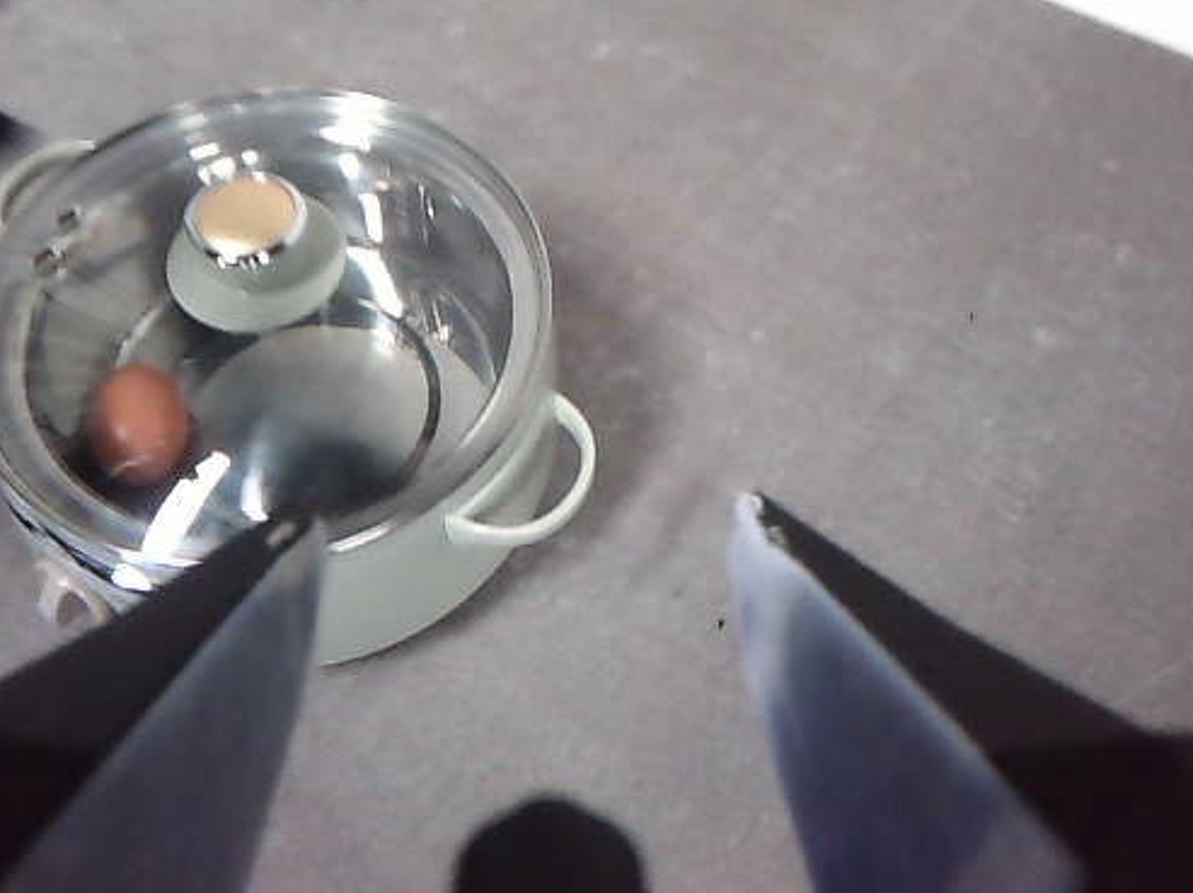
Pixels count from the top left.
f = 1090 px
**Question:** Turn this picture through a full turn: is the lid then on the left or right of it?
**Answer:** left

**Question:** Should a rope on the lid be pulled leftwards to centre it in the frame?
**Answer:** no

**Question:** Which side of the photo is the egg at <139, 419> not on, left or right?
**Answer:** right

